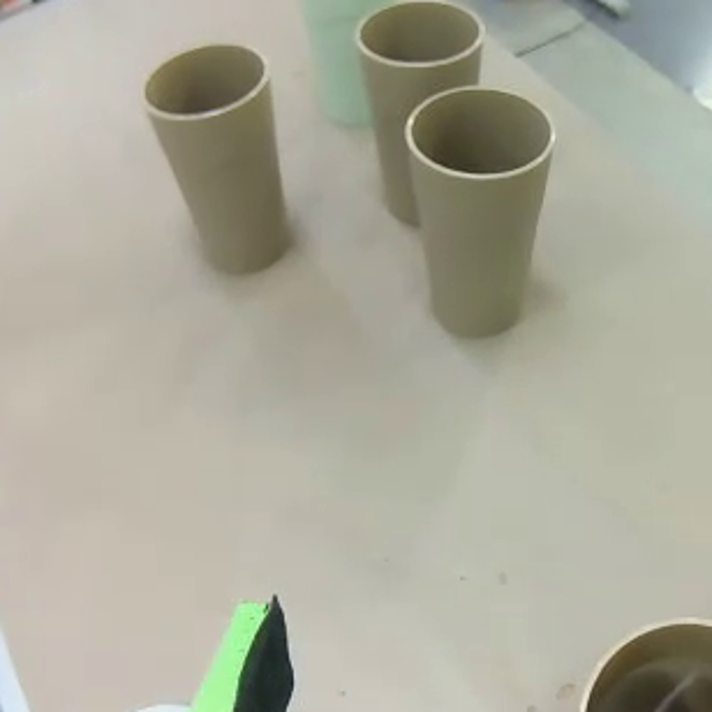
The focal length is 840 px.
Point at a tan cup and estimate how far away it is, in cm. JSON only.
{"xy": [481, 144], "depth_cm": 53.4}
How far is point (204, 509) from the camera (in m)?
0.520
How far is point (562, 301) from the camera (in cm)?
61.3
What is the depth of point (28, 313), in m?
0.614
